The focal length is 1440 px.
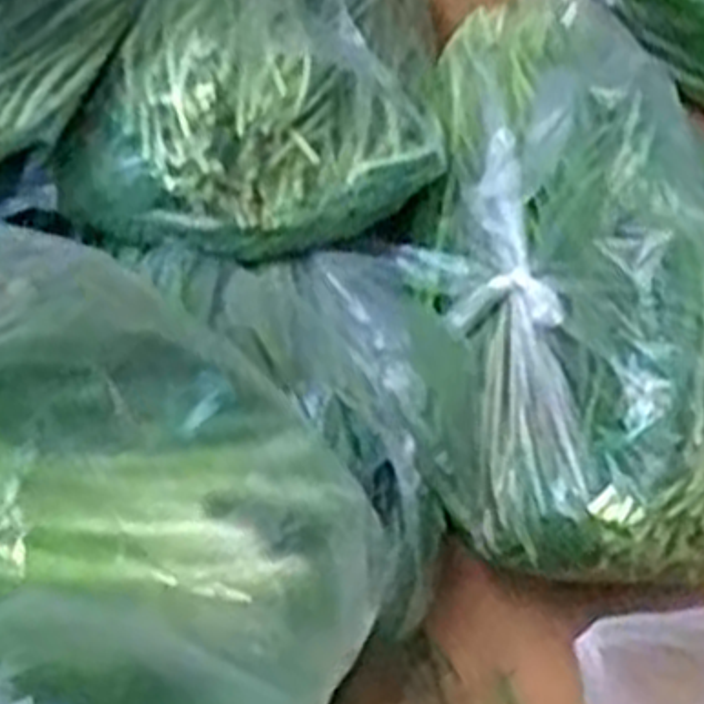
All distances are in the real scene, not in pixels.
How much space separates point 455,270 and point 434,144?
10.0 cm

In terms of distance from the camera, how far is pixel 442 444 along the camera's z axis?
2.803ft

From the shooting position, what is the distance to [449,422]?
86.8cm

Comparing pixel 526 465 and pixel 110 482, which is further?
pixel 526 465

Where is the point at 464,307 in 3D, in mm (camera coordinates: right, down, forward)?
(73, -29, 945)

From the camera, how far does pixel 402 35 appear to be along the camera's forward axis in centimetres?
112.5

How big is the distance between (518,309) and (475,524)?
0.14 m

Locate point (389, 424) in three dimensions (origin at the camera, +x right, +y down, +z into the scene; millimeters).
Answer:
(21, 41, 821)

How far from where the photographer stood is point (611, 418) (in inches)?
31.55

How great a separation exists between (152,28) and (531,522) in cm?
45.6

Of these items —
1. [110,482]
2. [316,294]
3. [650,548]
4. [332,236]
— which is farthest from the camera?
[332,236]

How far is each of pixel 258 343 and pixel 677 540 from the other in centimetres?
26.8

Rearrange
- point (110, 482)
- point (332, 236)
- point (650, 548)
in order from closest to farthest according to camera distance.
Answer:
1. point (110, 482)
2. point (650, 548)
3. point (332, 236)

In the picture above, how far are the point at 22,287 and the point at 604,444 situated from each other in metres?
0.37

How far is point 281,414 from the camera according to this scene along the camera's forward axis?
0.54m

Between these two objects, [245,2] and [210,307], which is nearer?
[210,307]

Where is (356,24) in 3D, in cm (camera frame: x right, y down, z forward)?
(0.4, -24.0, 108.0)

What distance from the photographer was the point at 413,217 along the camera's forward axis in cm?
101.6

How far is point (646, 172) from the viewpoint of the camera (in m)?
0.82

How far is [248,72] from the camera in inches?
37.12

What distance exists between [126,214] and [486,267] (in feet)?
0.79

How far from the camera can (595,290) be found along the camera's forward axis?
832 mm
